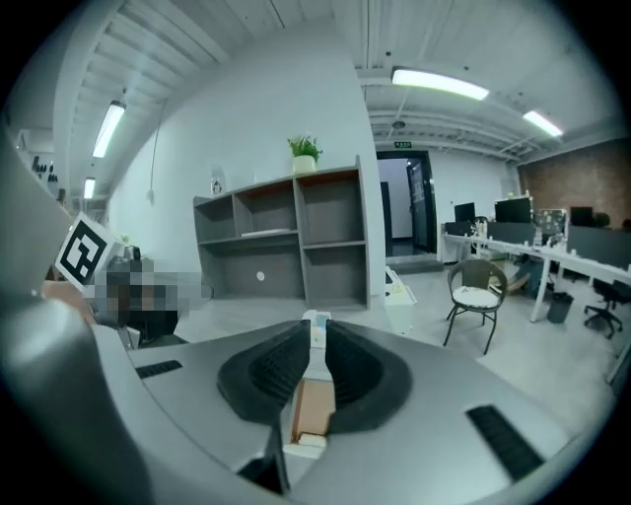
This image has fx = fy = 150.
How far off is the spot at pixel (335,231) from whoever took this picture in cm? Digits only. 64.4
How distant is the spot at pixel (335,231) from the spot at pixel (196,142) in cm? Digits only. 114.9
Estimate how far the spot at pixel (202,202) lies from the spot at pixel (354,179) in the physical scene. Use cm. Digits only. 76.8
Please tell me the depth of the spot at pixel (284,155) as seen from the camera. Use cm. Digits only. 64.6
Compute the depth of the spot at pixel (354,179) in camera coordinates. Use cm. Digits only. 57.5
